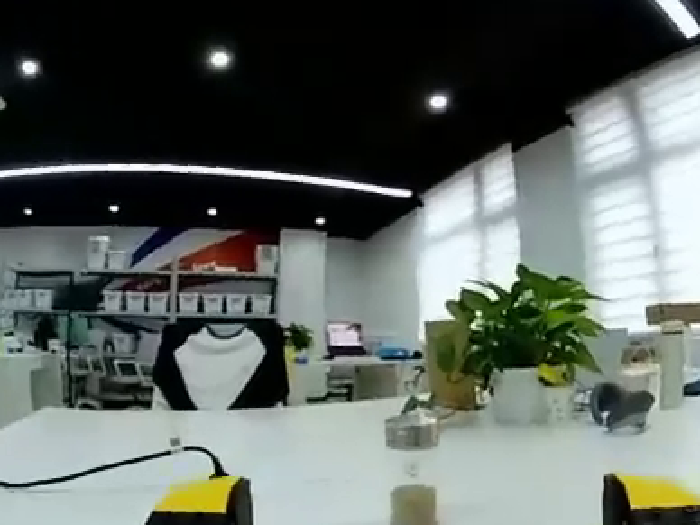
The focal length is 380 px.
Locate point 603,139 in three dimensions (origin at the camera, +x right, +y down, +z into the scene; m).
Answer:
(1.713, -0.943, 2.146)

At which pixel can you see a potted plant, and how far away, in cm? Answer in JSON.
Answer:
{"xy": [524, 336], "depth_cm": 74.1}

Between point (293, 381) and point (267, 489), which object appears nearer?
point (267, 489)

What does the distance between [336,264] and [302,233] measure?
0.679 meters

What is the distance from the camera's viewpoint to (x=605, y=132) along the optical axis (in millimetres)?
2127

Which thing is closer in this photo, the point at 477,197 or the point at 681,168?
the point at 681,168

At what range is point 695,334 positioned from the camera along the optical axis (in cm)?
138.7

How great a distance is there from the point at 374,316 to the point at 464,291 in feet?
14.960

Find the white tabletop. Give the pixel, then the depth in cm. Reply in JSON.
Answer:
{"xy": [311, 489], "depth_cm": 43.8}

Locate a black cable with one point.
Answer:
(76,471)

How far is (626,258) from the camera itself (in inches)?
75.85

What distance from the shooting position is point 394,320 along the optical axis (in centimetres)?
483.0

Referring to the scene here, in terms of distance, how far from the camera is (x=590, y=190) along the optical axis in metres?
2.237

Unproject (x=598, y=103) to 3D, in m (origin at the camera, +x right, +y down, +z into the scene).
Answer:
(1.721, -1.254, 2.181)

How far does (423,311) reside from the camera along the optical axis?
4.227 meters

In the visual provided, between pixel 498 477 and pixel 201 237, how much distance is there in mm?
5287

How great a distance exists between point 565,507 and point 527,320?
409 millimetres

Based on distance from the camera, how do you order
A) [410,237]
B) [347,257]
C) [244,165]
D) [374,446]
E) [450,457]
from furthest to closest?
[347,257]
[410,237]
[244,165]
[374,446]
[450,457]

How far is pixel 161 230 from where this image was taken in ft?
16.314

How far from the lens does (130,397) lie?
3.589m
